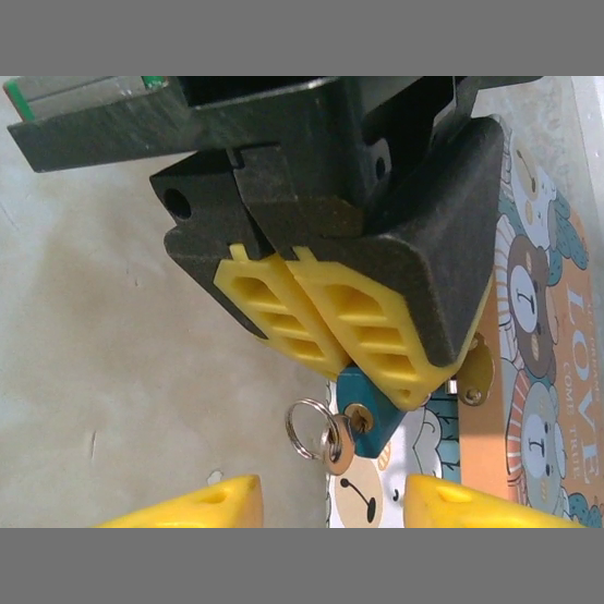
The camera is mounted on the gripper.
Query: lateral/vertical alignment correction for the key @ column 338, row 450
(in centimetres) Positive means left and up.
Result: -0.1, 0.4
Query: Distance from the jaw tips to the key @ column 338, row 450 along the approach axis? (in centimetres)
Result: 1.0
